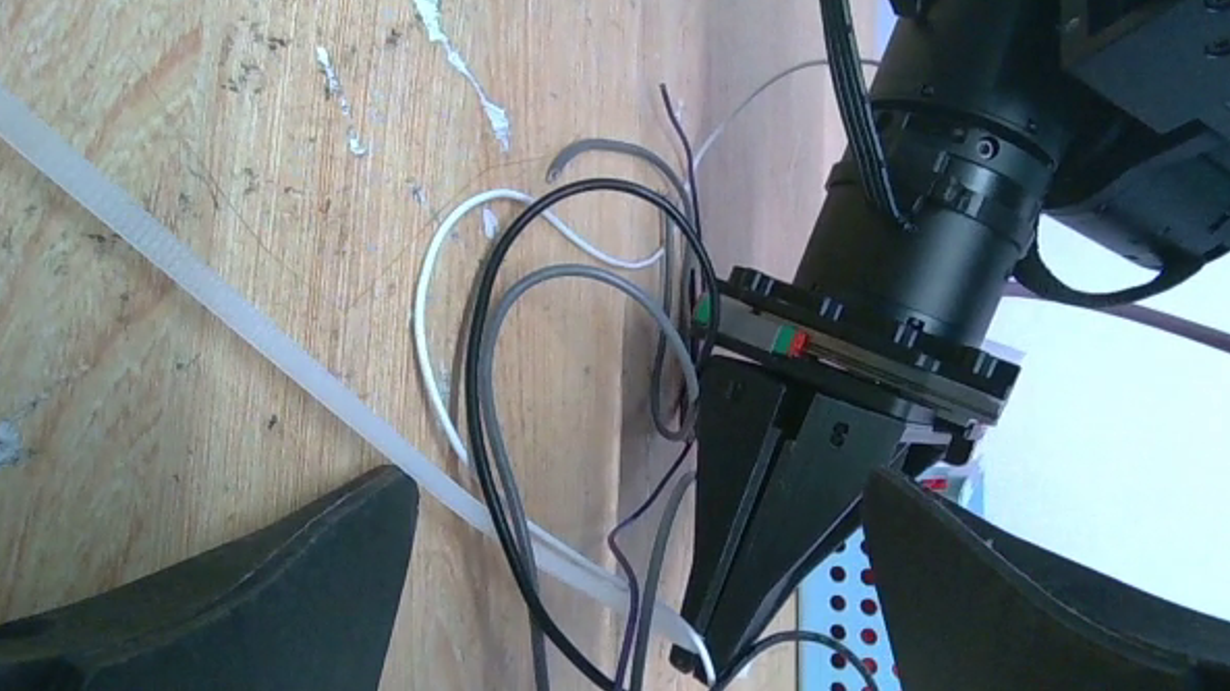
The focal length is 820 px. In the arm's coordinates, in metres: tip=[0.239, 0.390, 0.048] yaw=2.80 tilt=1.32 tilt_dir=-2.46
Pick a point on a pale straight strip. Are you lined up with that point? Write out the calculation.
Pale straight strip: pixel (38, 144)
Spot straight below the gripper: (441, 485)
Offset right in the picture ≈ -0.079 m
Offset up in the picture ≈ 0.044 m
Picture right, in the arm's axes = (cos(yaw), sin(yaw)) = (cos(2.80), sin(2.80)) = (-0.942, 0.335)
Picture up, in the arm's axes = (-sin(yaw), cos(yaw)) = (-0.335, -0.942)
Move = offset right × picture right + offset up × picture up = -0.079 × (-0.942, 0.335) + 0.044 × (-0.335, -0.942) = (0.060, -0.068) m
Target = tip + move = (0.239, 0.390) + (0.060, -0.068) = (0.299, 0.322) m
Length of the move = √(0.060² + (-0.068)²) = 0.091 m
Lined up (within 0.02 m)? 0.091 ≥ 0.02, so no
